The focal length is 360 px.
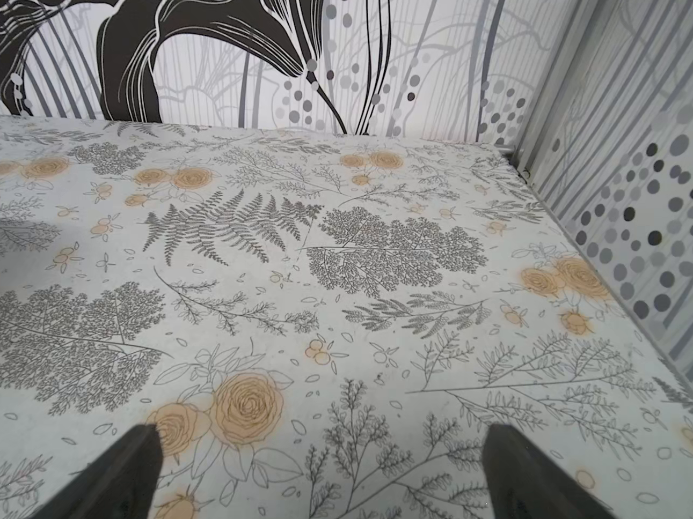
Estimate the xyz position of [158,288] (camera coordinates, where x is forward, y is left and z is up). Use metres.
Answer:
(0.251, 0.135, -0.019)

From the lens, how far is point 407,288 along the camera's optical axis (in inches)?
11.01

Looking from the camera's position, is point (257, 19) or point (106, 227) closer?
point (106, 227)

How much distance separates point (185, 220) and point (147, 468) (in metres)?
0.25

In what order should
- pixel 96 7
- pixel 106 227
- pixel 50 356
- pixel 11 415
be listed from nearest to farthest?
pixel 11 415 → pixel 50 356 → pixel 106 227 → pixel 96 7

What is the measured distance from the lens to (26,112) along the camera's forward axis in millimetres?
420

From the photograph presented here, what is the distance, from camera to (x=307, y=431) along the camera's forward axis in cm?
19.7

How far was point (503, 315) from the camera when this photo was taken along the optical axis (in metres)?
0.27

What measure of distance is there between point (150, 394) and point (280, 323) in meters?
0.08

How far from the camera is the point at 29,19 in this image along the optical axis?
36.4cm

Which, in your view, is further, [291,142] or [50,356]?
[291,142]

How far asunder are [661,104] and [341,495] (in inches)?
15.73

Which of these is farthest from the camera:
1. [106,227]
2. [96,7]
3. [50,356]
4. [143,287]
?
[96,7]

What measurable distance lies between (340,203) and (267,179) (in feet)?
0.27

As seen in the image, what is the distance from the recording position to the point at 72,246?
0.884 ft

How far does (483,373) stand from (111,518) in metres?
0.21

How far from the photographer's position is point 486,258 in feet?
1.04

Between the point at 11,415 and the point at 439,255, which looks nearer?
the point at 11,415

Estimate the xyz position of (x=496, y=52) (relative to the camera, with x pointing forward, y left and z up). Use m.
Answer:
(0.425, -0.176, 0.228)

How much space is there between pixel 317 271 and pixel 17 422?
192mm

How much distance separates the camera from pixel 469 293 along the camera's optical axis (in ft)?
0.93

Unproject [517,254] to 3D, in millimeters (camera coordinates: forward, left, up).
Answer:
(324, -147, 5)

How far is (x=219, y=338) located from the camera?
0.753 ft
